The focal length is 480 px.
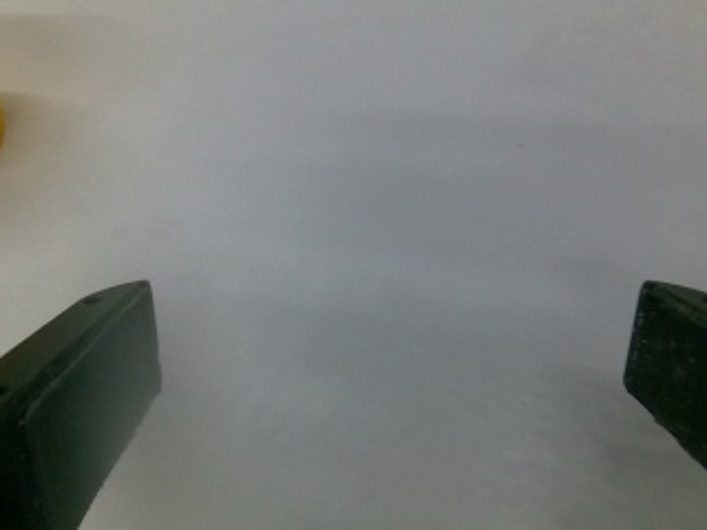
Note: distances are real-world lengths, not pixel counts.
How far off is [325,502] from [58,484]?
6.5cm

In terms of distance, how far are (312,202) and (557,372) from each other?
0.084m

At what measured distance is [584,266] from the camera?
12.9cm

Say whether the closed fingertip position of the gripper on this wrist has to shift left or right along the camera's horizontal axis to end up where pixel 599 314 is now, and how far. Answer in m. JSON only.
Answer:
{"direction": "right", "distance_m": 0.056}

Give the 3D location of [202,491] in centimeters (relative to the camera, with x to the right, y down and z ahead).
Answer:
(-3.7, 5.5, 11.6)

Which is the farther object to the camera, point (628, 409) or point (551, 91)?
point (551, 91)

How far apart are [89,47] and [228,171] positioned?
0.326 feet

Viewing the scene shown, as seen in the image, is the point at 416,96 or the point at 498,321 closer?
the point at 498,321

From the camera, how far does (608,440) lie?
4.33 inches

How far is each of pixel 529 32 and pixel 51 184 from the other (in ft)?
0.579

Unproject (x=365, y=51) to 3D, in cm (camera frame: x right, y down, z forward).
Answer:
(0.4, -7.8, 17.5)

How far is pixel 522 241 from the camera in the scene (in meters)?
0.134

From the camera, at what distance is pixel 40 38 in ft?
0.671

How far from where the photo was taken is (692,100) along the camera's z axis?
0.148m

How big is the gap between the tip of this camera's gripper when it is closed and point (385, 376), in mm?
24

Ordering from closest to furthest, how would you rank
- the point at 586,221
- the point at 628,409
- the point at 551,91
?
the point at 628,409, the point at 586,221, the point at 551,91

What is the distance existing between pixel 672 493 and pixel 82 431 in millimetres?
116

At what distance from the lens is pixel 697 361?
76 millimetres

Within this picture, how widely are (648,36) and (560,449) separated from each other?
14.0cm

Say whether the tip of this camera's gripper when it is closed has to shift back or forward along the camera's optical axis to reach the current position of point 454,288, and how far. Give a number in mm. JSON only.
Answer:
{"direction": "forward", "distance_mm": 18}

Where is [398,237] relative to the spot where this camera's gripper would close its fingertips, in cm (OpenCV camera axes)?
(0.6, -1.4, 2.8)

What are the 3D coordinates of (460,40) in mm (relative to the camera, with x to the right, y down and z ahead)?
(38, -80, 172)

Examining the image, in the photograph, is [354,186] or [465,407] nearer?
[465,407]

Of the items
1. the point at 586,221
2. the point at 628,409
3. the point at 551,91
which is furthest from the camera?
the point at 551,91

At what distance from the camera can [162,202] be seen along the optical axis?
15.7 cm

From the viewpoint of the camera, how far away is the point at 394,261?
0.448ft

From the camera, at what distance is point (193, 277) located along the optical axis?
143mm
